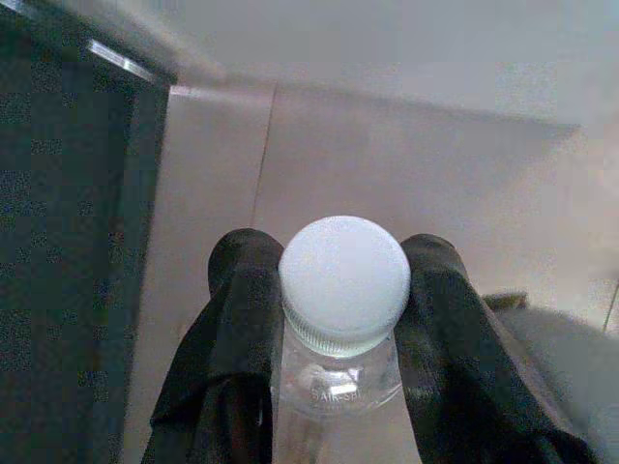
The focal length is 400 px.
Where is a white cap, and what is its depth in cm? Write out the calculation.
Position in the image: (344, 271)
Endpoints: (338, 217), (354, 355)
Apparent size = sqrt((354 - 338)^2 + (355 - 217)^2) = 139 px
Physical size: about 3.0 cm
Depth = focal length * physical size / apparent size = 400 * 3.0 / 139 = 8.6 cm
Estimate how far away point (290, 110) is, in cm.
65.7
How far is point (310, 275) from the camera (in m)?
0.082
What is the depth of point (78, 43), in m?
0.514
